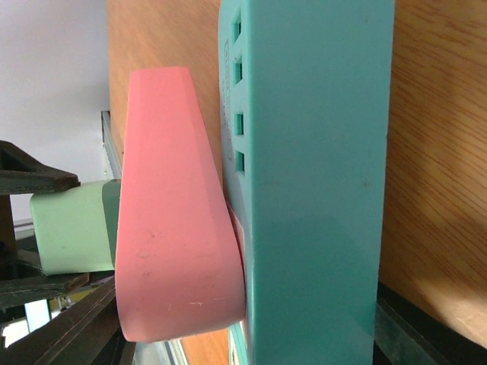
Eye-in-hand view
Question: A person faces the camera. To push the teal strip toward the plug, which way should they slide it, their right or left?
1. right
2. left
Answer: 1

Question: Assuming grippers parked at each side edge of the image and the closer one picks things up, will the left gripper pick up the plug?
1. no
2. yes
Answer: 2

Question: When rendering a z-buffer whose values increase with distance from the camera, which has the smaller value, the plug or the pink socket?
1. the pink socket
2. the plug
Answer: 1

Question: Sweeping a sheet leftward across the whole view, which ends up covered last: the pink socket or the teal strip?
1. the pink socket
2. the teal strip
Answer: 1

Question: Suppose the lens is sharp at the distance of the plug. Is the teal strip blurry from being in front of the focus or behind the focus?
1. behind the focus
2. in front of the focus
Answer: 2

